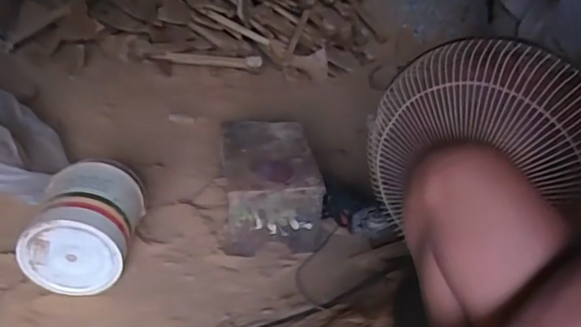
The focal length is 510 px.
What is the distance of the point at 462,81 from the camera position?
1.980 ft

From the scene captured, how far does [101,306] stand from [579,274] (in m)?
0.79

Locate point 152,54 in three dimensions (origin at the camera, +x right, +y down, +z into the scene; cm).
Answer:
(-43.7, -34.6, 163.2)

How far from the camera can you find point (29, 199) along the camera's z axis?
1.08 meters

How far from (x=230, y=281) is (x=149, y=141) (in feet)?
1.82

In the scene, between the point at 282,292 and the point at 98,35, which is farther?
the point at 98,35

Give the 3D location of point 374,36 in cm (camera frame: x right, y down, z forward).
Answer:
(34.3, -51.9, 209.6)

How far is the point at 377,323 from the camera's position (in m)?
0.93

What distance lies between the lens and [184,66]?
66.70 inches

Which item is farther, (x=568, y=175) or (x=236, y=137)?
(x=236, y=137)

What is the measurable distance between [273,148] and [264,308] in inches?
14.18

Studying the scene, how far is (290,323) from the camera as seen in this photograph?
3.008ft

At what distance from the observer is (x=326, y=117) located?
5.968ft

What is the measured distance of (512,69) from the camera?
0.57 meters

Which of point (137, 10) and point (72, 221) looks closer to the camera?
point (72, 221)

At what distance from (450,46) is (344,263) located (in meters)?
0.58

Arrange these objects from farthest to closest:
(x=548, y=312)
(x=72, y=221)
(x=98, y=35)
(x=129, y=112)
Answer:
(x=98, y=35), (x=129, y=112), (x=72, y=221), (x=548, y=312)

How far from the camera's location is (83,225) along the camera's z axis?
34.22 inches

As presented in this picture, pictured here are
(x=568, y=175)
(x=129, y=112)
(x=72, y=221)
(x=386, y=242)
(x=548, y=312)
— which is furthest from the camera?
(x=129, y=112)

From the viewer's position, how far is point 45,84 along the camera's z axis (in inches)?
60.22

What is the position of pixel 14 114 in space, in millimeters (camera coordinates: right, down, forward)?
(-630, -112, 1173)

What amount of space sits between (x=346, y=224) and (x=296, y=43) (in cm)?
89.8

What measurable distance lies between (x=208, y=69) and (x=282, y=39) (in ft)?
1.00
